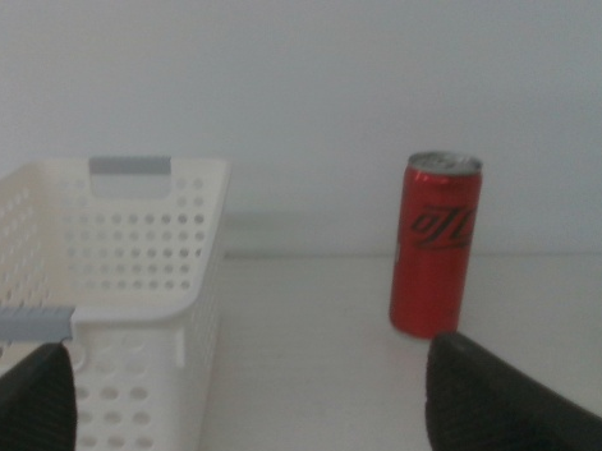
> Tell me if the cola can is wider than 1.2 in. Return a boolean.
True
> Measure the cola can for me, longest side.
About 6.0 in.
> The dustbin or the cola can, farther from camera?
The dustbin.
